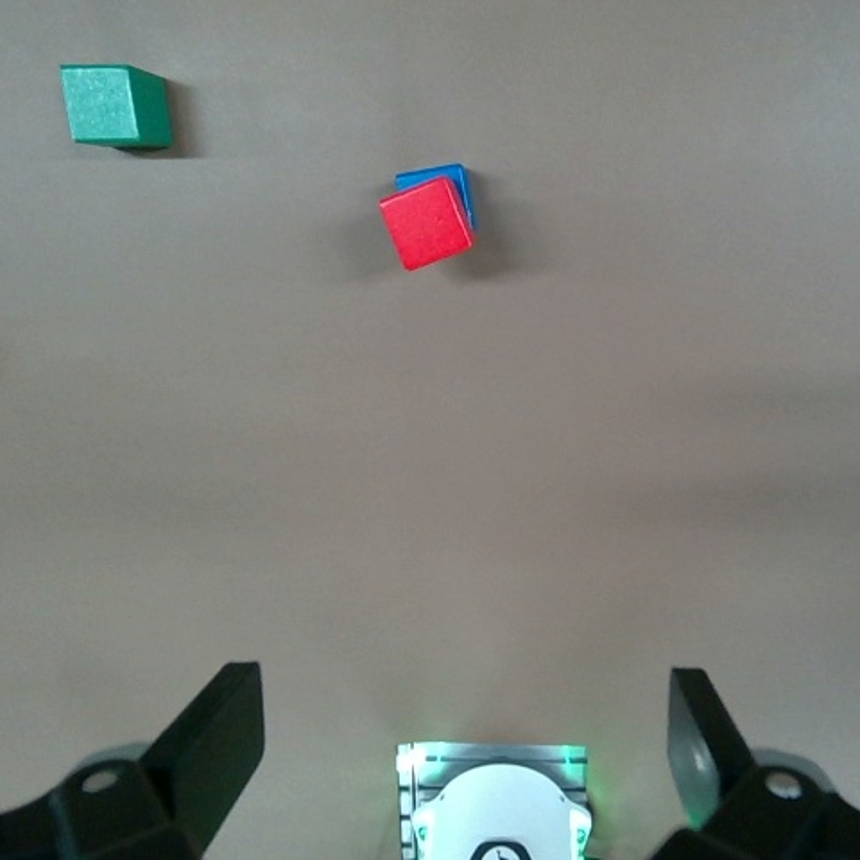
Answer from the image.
Input: From the camera's view, which way should the red block at (x=425, y=215) not be slid if it is meant to get closer to the green cube at (x=117, y=103) sideways: right or left?
1. right
2. left
Output: 1
Input: Suppose the robot spins its wrist half a turn around the camera's viewing axis. Would the blue block at (x=404, y=180) then appear right or left of the green cube at (x=117, y=103)?
1. right
2. left
Output: 2
